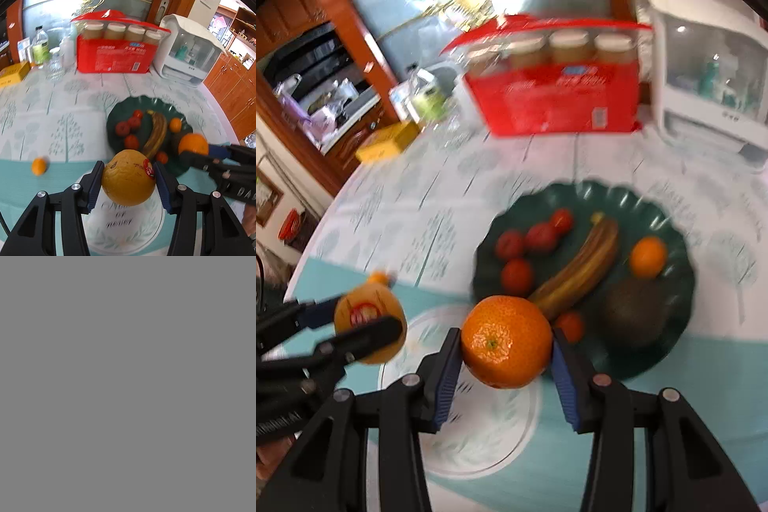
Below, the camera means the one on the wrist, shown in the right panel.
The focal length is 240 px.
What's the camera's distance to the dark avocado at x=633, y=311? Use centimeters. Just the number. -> 16.9
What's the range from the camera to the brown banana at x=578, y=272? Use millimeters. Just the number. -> 213
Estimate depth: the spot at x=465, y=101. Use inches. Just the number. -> 17.4
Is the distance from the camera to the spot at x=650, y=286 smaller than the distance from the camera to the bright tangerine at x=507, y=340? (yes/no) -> No.
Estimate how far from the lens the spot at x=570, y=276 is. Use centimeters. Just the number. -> 21.5
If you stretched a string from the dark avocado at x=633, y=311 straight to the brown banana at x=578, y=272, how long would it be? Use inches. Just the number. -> 2.5
